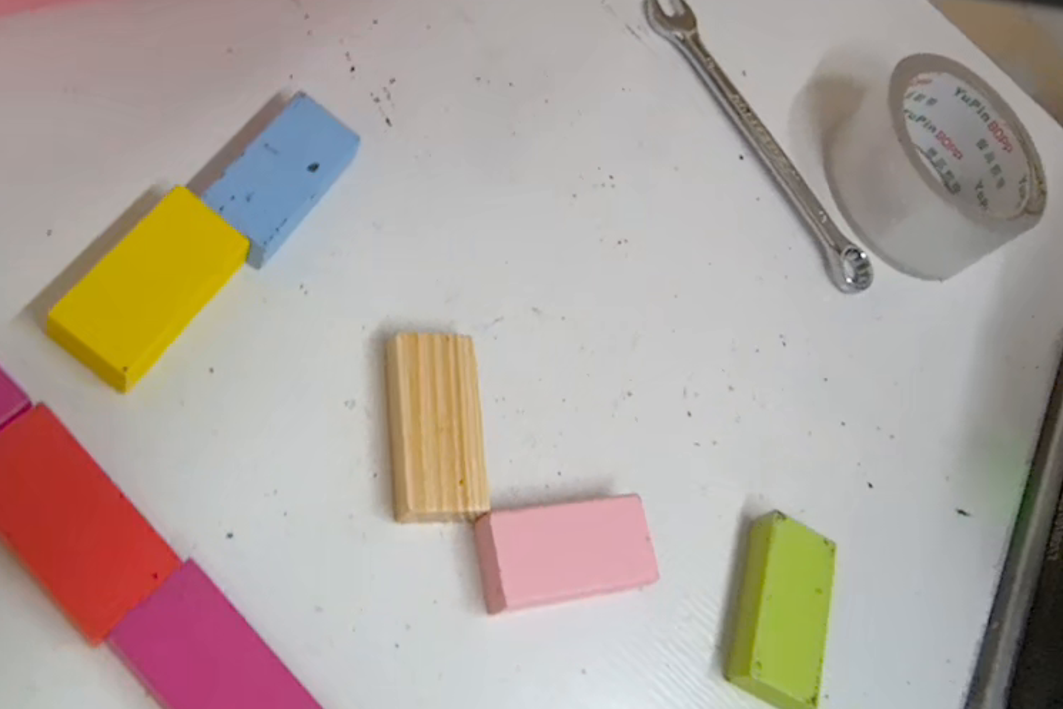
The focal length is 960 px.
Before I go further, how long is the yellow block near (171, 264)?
0.060 m.
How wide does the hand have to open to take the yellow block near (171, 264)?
0.031 m.
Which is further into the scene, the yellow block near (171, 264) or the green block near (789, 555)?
The green block.
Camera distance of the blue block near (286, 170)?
0.331 m.
